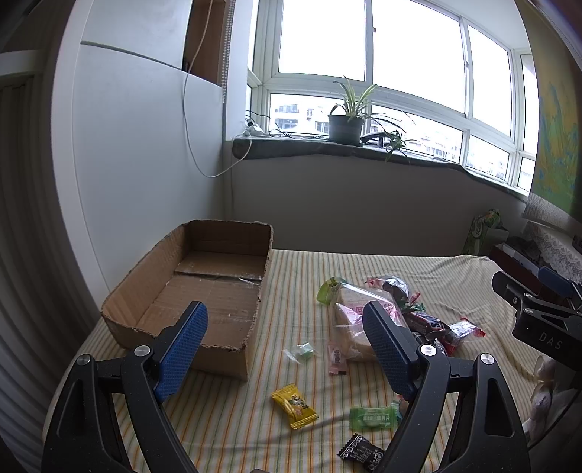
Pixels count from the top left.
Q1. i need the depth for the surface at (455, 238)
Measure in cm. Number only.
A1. 86.8

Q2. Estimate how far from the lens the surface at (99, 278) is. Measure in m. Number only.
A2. 0.242

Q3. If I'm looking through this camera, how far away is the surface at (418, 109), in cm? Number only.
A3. 128.1

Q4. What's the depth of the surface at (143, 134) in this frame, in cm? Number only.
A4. 32.0

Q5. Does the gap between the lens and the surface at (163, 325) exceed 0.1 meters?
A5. yes

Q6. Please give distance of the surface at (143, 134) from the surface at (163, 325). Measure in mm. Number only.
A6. 327

